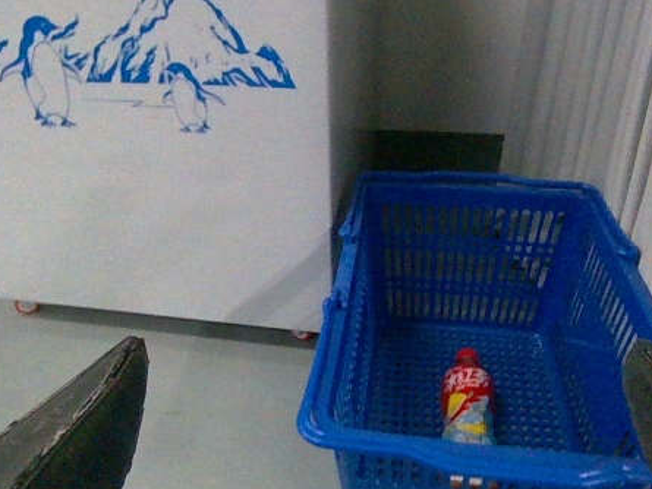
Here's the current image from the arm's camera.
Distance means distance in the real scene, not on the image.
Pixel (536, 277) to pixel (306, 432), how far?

It's about 456 mm.

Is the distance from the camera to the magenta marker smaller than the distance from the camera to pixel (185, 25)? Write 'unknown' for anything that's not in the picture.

unknown

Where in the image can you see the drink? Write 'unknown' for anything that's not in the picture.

(466, 403)

